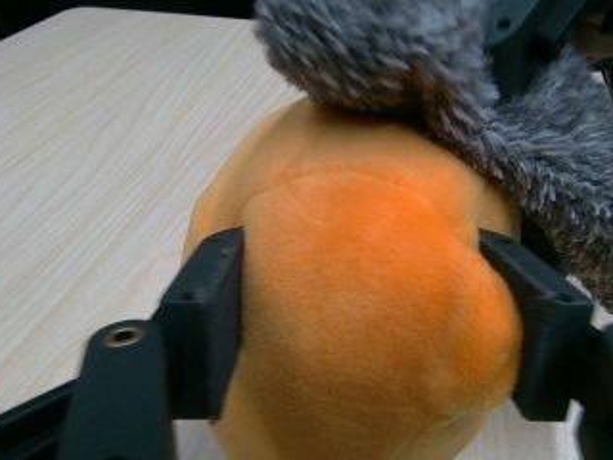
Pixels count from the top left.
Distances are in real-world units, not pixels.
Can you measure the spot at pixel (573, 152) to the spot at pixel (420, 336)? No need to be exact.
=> As the crow flies, the spot at pixel (573, 152) to the spot at pixel (420, 336) is 6 cm.
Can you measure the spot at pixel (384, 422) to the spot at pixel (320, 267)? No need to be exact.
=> As the crow flies, the spot at pixel (384, 422) to the spot at pixel (320, 267) is 3 cm.
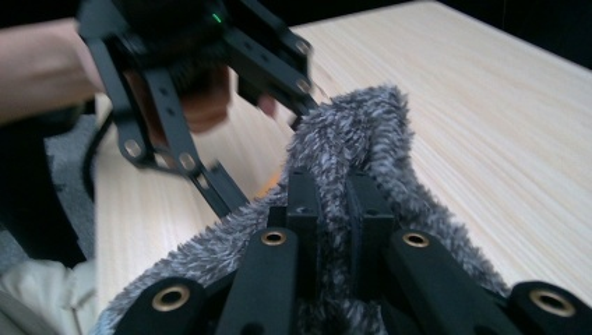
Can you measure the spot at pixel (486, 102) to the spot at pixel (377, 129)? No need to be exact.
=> As the crow flies, the spot at pixel (486, 102) to the spot at pixel (377, 129) is 35 cm.
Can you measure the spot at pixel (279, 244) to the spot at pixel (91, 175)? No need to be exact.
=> As the crow flies, the spot at pixel (279, 244) to the spot at pixel (91, 175) is 31 cm.
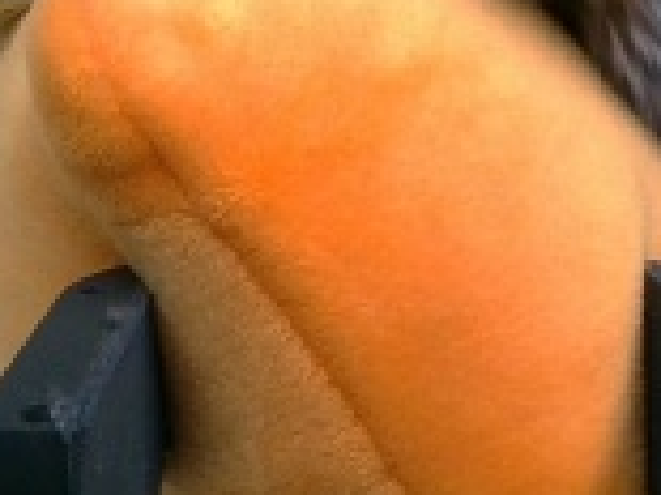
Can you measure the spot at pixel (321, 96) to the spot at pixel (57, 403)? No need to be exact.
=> As the crow flies, the spot at pixel (321, 96) to the spot at pixel (57, 403) is 3 cm.
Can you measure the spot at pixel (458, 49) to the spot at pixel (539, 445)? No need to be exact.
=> As the crow flies, the spot at pixel (458, 49) to the spot at pixel (539, 445) is 4 cm.
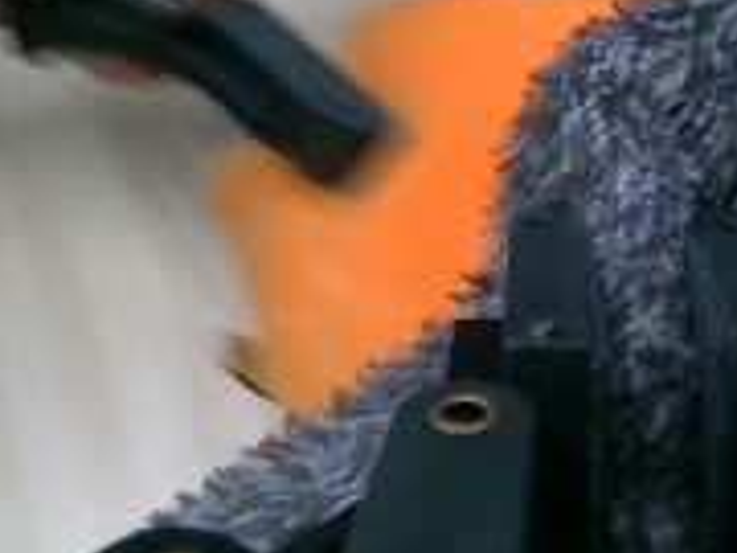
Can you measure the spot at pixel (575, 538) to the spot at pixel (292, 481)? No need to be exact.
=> As the crow flies, the spot at pixel (575, 538) to the spot at pixel (292, 481) is 3 cm.
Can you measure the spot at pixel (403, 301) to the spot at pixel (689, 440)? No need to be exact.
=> As the crow flies, the spot at pixel (403, 301) to the spot at pixel (689, 440) is 5 cm.
